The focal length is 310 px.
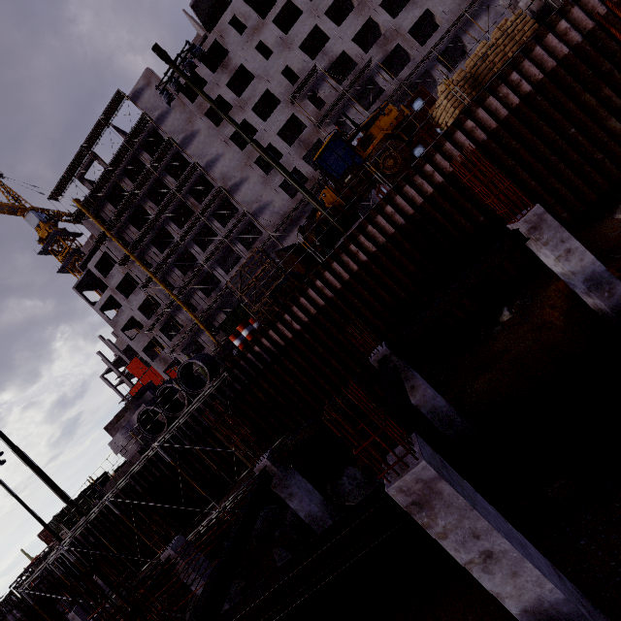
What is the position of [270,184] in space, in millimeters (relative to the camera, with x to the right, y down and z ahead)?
(-4673, -14581, 36031)

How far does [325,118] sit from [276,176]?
314 inches

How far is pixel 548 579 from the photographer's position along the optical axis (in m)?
3.54

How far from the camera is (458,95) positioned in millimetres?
12180

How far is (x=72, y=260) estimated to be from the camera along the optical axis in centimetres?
5378

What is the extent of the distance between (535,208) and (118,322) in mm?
46344

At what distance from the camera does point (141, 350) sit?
41719 mm

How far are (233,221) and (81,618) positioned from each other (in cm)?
3488

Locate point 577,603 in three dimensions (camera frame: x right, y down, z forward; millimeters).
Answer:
(3158, 3456, 3668)

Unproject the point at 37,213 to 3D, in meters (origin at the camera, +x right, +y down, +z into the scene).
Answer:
(-48.80, -17.25, 55.47)

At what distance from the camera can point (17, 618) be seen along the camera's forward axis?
97.2 feet

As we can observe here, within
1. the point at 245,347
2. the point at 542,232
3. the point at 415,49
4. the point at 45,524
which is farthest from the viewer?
the point at 415,49

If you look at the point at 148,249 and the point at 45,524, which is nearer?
the point at 45,524

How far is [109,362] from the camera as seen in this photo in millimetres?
70750

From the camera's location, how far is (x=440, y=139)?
11.5 metres

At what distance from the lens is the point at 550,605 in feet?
11.7

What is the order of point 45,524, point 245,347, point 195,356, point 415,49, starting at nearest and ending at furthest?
1. point 245,347
2. point 195,356
3. point 45,524
4. point 415,49

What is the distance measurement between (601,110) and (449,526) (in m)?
14.3

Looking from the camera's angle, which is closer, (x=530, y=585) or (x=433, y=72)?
(x=530, y=585)

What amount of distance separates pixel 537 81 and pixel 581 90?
147 cm

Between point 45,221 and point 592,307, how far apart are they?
73145 millimetres

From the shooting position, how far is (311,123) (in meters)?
34.4

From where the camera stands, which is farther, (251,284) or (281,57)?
(281,57)
